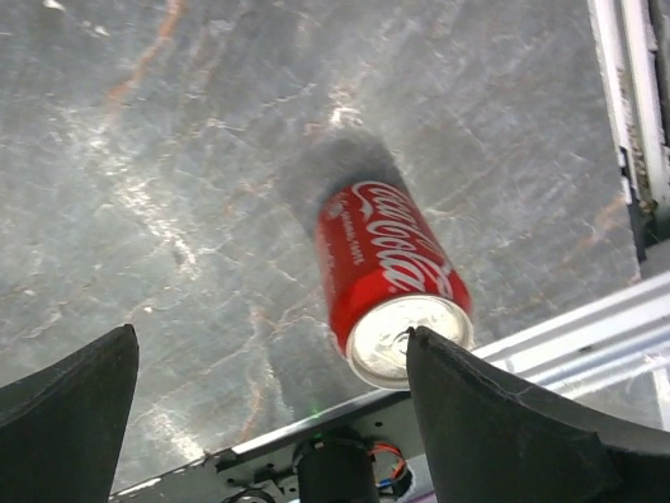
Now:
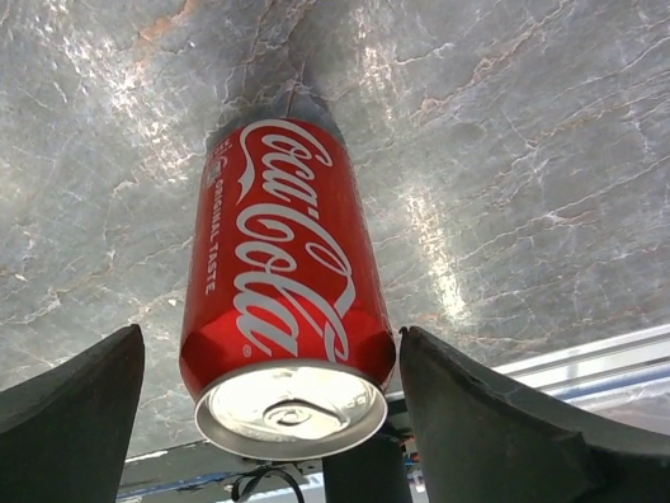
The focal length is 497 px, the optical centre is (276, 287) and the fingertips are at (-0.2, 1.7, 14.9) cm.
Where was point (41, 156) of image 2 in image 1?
[45, 188]
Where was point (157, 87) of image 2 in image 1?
[121, 130]
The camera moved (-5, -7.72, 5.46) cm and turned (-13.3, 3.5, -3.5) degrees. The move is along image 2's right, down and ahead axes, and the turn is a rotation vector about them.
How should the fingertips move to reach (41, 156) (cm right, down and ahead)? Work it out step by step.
Match in image 1: (45, 188)
Lens distortion: small
With the camera's turn undone = (45, 188) rotated by (13.3, -3.5, 3.5) degrees = (-3, 37)
Disparity in y = 37 − 156 = -119 px
Pixels from centre = 37 − 287 = -250 px
Depth = (focal length × move down − pixels from centre × move ahead) ÷ disparity = (497 × (-7.72) − (-250) × 5.46) ÷ (-119) = (-3836.84 − (-1365)) ÷ (-119) = -2471.84 ÷ (-119) = 20.8 cm
Right of the camera = (x − centre x) × depth ÷ focal length = (41 − 276) × 20.8 ÷ 497 = -9.8 cm
Down from the camera = (y − centre y) × depth ÷ focal length = (156 − 287) × 20.8 ÷ 497 = -5.5 cm
From the fingertips = (right, down, depth) − fingertips = (-9.8, -5.5, 20.8) − (-0.2, 1.7, 14.9) = (-9.6, -7.2, 5.9) cm
Between the fingers? no
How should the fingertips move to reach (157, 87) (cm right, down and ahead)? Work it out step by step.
Match in image 1: (121, 130)
Lens distortion: small
With the camera's turn undone = (121, 130) rotated by (13.3, -3.5, 3.5) degrees = (82, -27)
Disparity in y = -27 − 87 = -114 px
Pixels from centre = -27 − 287 = -314 px
Depth = (focal length × move down − pixels from centre × move ahead) ÷ disparity = (497 × (-7.72) − (-314) × 5.46) ÷ (-114) = (-3836.84 − (-1714.44)) ÷ (-114) = -2122.4 ÷ (-114) = 18.6 cm
Right of the camera = (x − centre x) × depth ÷ focal length = (157 − 276) × 18.6 ÷ 497 = -4.5 cm
Down from the camera = (y − centre y) × depth ÷ focal length = (87 − 287) × 18.6 ÷ 497 = -7.5 cm
From the fingertips = (right, down, depth) − fingertips = (-4.5, -7.5, 18.6) − (-0.2, 1.7, 14.9) = (-4.3, -9.2, 3.7) cm
Between the fingers? no
